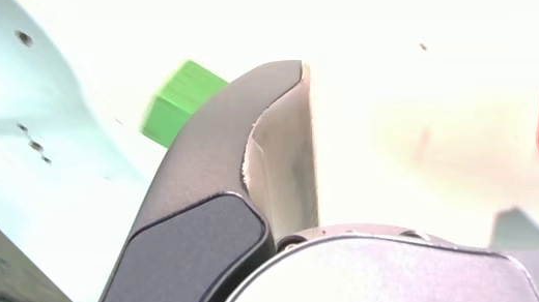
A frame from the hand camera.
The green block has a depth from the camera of 24.7 cm.
